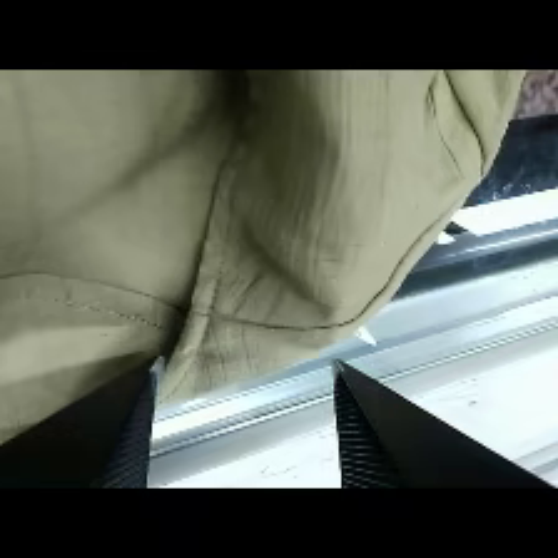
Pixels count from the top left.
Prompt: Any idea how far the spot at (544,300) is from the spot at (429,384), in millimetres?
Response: 62

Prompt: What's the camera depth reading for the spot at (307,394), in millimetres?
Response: 207

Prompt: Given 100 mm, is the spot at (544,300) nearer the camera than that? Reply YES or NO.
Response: NO

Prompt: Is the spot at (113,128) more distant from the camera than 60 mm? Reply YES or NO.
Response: YES

